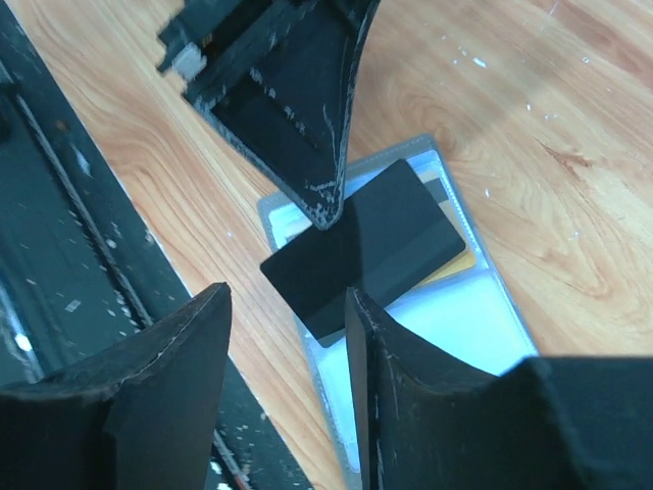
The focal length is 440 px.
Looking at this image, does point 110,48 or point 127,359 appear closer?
point 127,359

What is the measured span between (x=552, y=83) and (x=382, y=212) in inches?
4.93

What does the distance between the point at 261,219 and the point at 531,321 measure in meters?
0.146

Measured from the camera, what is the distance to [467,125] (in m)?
0.244

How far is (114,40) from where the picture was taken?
30.3cm

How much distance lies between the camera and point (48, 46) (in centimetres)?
31.3

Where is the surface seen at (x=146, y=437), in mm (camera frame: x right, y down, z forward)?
(-30, 32, 72)

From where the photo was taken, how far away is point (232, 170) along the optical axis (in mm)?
261

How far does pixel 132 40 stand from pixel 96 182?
4.17 inches

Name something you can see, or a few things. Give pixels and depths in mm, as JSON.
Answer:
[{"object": "card holder", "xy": [457, 316], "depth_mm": 209}]

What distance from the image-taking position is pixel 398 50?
0.862ft

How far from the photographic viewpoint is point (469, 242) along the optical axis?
21.8cm

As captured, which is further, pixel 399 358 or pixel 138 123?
pixel 138 123

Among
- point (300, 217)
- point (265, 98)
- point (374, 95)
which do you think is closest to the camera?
point (265, 98)

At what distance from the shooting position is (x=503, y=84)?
0.247m

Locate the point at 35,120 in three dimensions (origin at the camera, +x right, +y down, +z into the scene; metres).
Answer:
(-0.210, -0.090, 0.302)

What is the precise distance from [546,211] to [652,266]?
0.052 m

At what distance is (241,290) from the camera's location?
241mm
